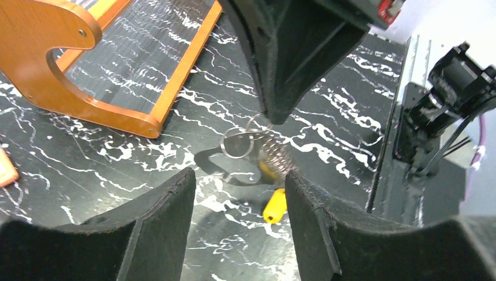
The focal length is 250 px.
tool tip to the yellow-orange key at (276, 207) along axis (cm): 5
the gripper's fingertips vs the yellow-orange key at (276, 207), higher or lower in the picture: higher
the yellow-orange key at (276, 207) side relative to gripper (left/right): right
